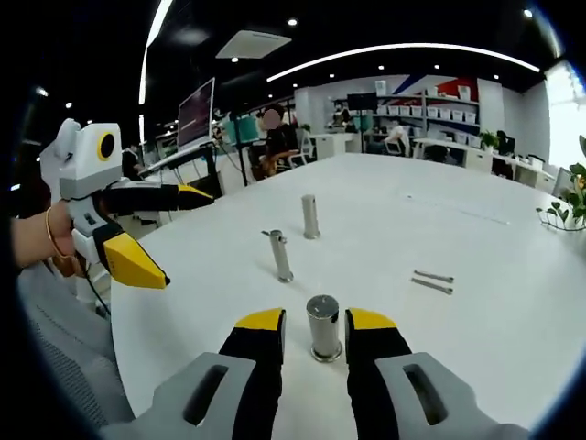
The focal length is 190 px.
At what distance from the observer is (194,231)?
361 millimetres

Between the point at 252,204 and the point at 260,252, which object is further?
the point at 252,204

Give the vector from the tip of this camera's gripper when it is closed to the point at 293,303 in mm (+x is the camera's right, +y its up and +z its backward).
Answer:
(-16, -20, -61)

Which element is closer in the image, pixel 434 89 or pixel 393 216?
pixel 393 216

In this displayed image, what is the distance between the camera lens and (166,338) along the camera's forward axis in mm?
140

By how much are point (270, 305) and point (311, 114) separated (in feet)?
19.12

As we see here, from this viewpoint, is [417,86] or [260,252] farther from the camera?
[417,86]

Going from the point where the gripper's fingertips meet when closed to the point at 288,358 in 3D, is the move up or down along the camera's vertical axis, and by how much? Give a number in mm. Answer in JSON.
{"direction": "down", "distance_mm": 49}

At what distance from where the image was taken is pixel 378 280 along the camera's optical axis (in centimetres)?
20.0

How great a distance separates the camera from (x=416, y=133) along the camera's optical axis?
152.43 inches

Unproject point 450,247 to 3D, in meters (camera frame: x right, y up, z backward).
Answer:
(0.212, -0.035, -0.224)

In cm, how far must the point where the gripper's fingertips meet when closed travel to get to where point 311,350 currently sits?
4.4

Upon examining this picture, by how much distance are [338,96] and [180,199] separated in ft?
19.48

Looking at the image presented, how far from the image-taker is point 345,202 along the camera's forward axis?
406 millimetres

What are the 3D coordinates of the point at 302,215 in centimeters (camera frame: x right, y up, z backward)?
(-0.5, 1.5, -36.8)

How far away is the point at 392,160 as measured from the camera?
2.631 feet

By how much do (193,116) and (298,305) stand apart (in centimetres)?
78.1

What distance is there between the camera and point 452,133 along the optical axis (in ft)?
10.60

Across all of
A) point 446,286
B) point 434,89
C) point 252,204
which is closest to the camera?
point 446,286

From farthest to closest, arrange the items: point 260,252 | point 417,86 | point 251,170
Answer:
point 417,86 → point 251,170 → point 260,252

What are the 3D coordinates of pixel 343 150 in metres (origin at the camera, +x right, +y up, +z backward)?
(0.713, 1.352, -3.378)

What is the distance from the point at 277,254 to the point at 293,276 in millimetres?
42

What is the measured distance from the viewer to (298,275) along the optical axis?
8.86 inches

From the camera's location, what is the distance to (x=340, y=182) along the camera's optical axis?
53.4cm

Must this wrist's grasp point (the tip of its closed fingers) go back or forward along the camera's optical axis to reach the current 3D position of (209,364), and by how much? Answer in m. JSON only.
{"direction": "back", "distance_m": 0.072}

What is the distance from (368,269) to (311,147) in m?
3.55

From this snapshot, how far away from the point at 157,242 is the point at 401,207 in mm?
526
